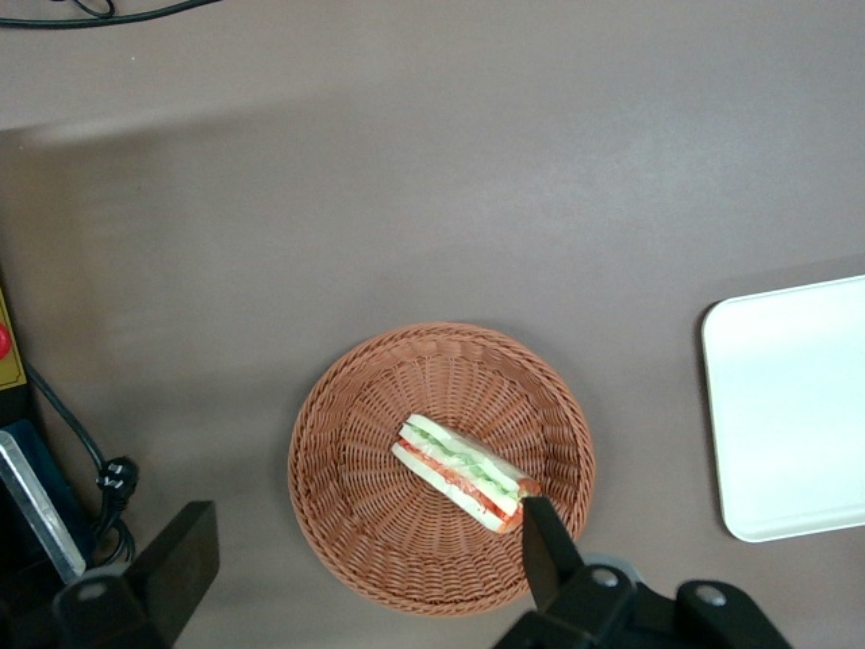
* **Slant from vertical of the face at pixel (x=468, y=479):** 43°
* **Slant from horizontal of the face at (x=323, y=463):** 59°
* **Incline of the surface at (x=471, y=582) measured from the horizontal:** 51°
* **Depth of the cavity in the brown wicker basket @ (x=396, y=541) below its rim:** 42 millimeters
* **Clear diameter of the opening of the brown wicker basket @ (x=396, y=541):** 272 millimeters
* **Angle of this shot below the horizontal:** 85°
